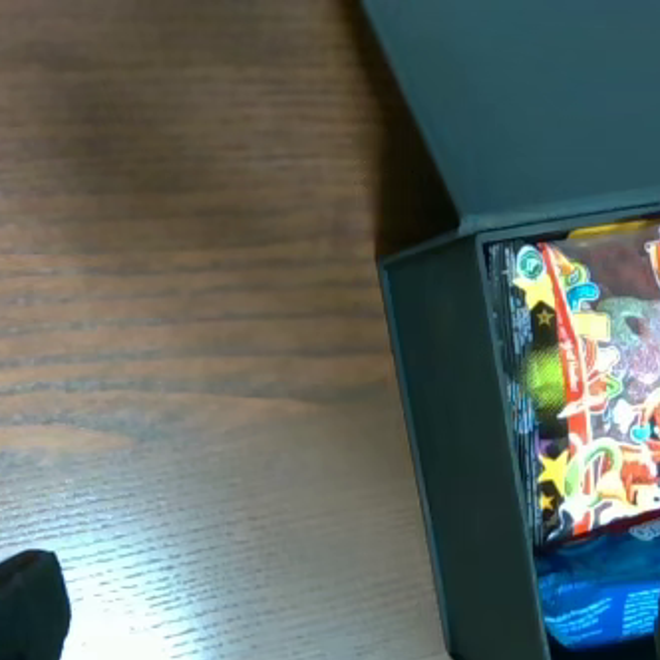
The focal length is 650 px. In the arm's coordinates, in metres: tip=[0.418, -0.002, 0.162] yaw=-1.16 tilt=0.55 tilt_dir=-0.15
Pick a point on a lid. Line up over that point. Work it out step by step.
Lid: pixel (601, 106)
Going straight down, the gripper lands at: (219, 444)
Gap right in the image ≈ 0.129 m
Gap up in the image ≈ 0.128 m
Image right, in the arm's axes = (cos(yaw), sin(yaw)) = (cos(-1.16), sin(-1.16)) = (0.399, -0.917)
Image up, in the arm's axes = (-sin(yaw), cos(yaw)) = (0.917, 0.399)
Move = gap right × image right + gap up × image up = 0.129 × (0.399, -0.917) + 0.128 × (0.917, 0.399) = (0.169, -0.067) m
New position = tip + move = (0.418, -0.002) + (0.169, -0.067) = (0.587, -0.069) m
Distance to move = √(0.169² + (-0.067)²) = 0.182 m
Already lined up (within 0.02 m)? 0.182 ≥ 0.02, so no
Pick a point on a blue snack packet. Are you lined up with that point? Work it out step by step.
Blue snack packet: pixel (601, 575)
Going straight down, the gripper lands at: (219, 444)
Gap right in the image ≈ 0.134 m
Gap up in the image ≈ -0.045 m
Image right, in the arm's axes = (cos(yaw), sin(yaw)) = (cos(-1.16), sin(-1.16)) = (0.399, -0.917)
Image up, in the arm's axes = (-sin(yaw), cos(yaw)) = (0.917, 0.399)
Move = gap right × image right + gap up × image up = 0.134 × (0.399, -0.917) + (-0.045) × (0.917, 0.399) = (0.012, -0.141) m
New position = tip + move = (0.418, -0.002) + (0.012, -0.141) = (0.430, -0.143) m
Distance to move = √(0.012² + (-0.141)²) = 0.142 m
Lined up (within 0.02 m)? 0.142 ≥ 0.02, so no
